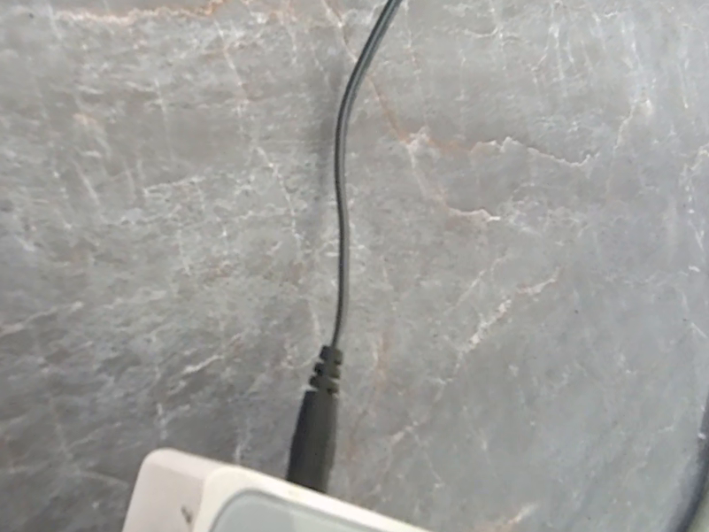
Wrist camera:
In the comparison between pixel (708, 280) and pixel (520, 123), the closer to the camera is pixel (520, 123).
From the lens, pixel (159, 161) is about 11 cm away.
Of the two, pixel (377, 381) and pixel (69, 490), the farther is pixel (377, 381).
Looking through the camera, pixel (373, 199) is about 16 cm away.
